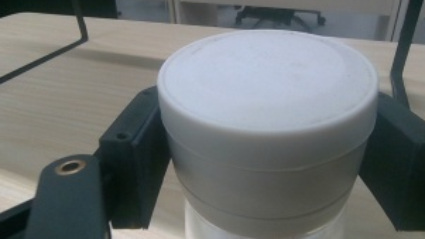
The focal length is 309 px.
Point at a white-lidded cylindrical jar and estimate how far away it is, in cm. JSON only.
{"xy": [267, 126], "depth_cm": 6.0}
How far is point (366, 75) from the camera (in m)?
0.075
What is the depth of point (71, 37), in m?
0.520
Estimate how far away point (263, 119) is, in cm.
6.2
